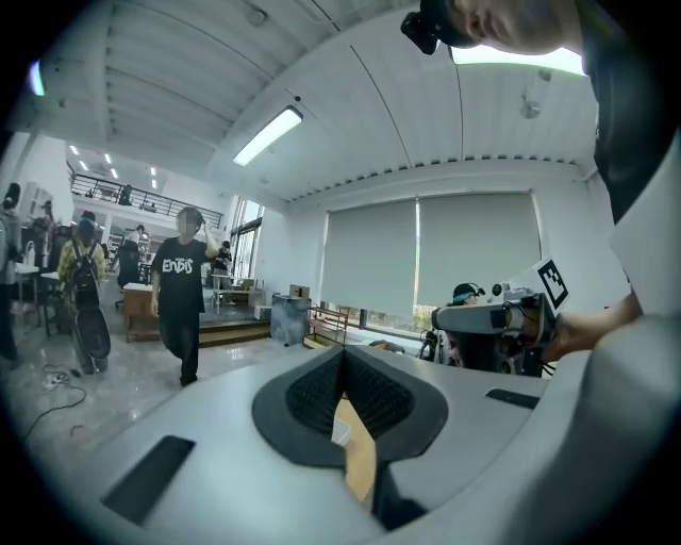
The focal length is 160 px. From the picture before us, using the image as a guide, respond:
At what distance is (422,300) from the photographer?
2.17 metres

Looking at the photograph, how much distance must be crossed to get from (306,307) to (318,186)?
2322 millimetres

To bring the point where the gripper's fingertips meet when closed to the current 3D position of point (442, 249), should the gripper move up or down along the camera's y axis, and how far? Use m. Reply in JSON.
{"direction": "up", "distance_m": 0.330}

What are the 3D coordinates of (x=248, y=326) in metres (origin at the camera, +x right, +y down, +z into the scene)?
(-1.816, 1.119, 2.759)

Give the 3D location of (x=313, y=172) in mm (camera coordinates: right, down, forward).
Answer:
(-493, -1643, 2493)

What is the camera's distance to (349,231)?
9.687ft

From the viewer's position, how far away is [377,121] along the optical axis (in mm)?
1390

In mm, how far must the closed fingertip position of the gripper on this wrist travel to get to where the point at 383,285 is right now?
2502

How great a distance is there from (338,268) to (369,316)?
103.7 centimetres

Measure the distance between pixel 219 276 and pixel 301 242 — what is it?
1.90 meters

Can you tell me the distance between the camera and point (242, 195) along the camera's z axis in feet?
9.04

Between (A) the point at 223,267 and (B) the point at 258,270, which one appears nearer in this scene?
(A) the point at 223,267

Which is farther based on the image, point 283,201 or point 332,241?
point 283,201

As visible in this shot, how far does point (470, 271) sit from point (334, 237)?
2.38m

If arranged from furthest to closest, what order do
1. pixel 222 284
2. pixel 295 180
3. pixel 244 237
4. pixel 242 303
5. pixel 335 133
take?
pixel 244 237 > pixel 242 303 > pixel 222 284 > pixel 295 180 > pixel 335 133

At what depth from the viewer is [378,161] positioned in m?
2.07

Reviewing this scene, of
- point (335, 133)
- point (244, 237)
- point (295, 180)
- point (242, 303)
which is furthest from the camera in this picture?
point (244, 237)

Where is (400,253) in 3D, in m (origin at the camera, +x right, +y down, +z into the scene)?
(0.913, -0.232, 2.419)

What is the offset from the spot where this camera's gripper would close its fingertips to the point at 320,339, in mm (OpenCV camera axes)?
(-381, 1181, 2552)

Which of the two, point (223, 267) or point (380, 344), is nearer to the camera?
point (380, 344)

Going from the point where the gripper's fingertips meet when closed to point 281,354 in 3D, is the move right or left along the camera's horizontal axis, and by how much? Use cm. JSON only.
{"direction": "left", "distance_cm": 92.8}

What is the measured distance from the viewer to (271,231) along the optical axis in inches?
158.73

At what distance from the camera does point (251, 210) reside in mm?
5443

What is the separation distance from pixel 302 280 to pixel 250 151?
238.4 cm

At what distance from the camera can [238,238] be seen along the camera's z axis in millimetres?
5621

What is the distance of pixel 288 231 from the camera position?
3643 mm

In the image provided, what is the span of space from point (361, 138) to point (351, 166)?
1.929ft
